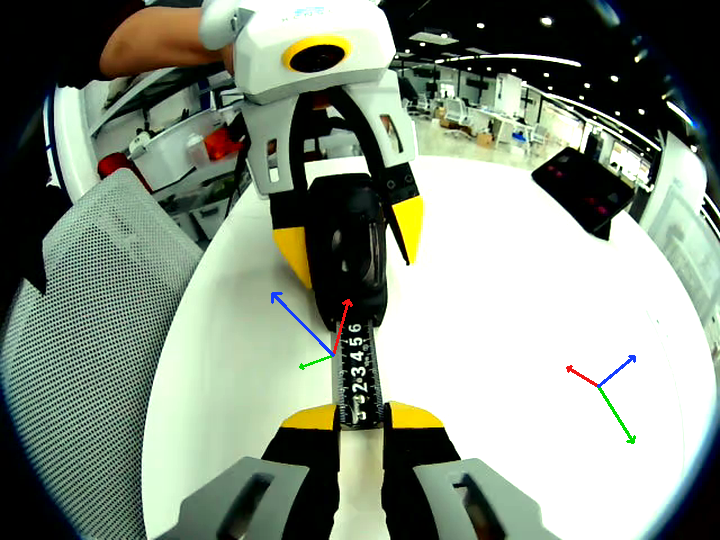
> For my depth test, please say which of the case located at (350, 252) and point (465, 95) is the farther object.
point (465, 95)
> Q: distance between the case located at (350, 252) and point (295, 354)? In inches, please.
3.1
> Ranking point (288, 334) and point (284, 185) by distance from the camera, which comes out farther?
point (288, 334)
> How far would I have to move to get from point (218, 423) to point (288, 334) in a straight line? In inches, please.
3.3
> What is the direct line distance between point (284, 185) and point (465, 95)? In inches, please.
230.3
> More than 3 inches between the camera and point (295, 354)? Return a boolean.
true
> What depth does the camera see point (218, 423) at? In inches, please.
4.5
